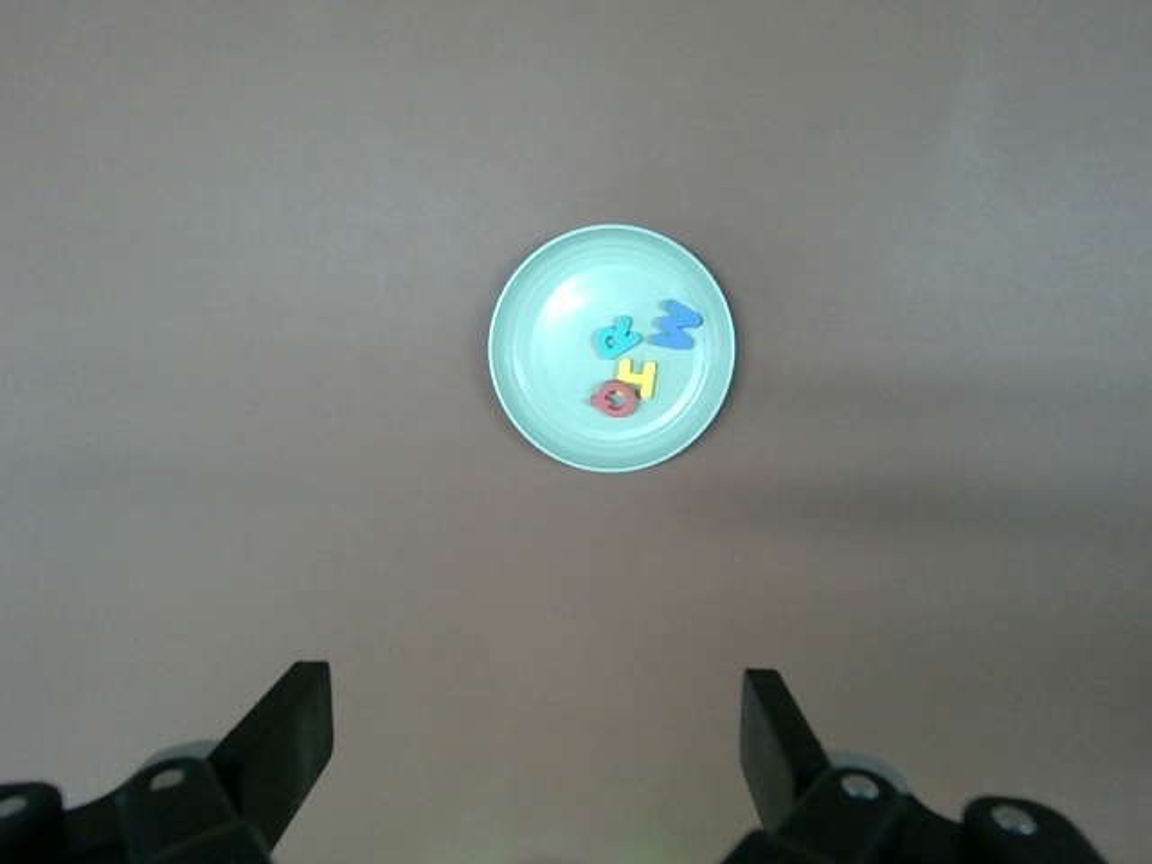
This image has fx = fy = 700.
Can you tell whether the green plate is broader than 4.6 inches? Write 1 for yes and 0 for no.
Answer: 1
